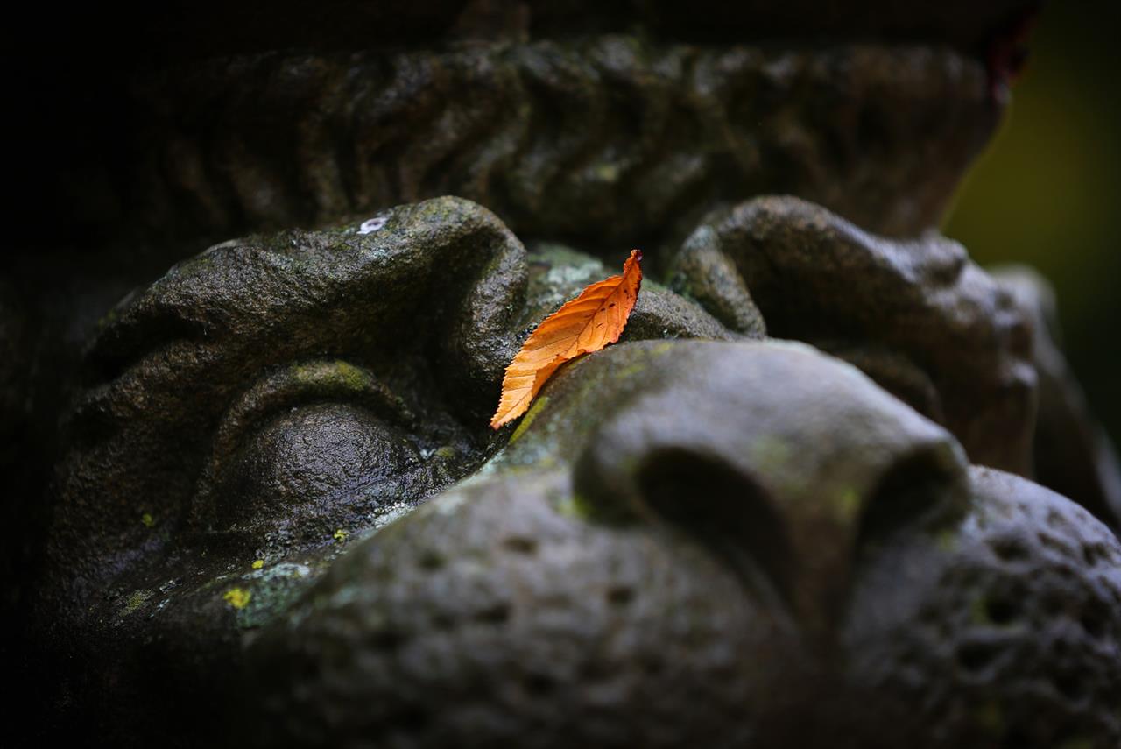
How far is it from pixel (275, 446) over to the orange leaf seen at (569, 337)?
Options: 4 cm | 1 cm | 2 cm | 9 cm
9 cm
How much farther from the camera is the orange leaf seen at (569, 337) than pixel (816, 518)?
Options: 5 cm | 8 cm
8 cm
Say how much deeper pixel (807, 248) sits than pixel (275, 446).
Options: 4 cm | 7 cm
7 cm
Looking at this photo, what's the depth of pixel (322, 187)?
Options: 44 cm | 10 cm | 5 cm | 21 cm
44 cm
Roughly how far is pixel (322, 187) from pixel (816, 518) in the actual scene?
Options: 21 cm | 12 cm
21 cm
